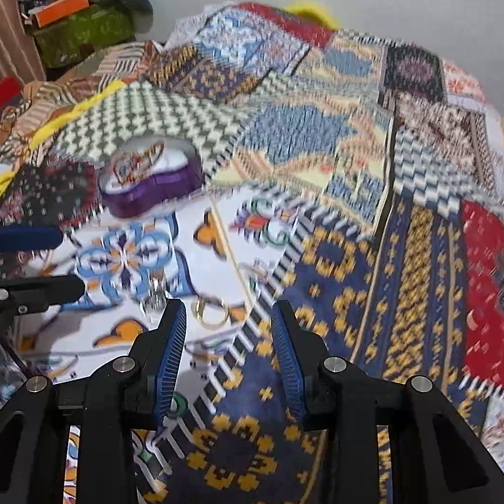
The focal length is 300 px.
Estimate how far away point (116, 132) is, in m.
0.349
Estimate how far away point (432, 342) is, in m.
0.156
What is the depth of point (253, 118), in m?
0.334
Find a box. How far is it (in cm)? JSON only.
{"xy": [151, 184], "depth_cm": 25.7}
